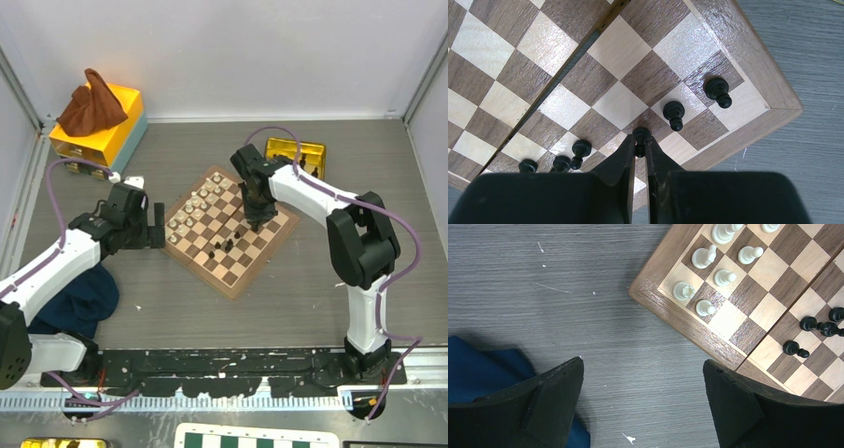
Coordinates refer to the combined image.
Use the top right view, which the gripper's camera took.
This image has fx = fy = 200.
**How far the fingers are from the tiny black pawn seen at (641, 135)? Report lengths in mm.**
5 millimeters

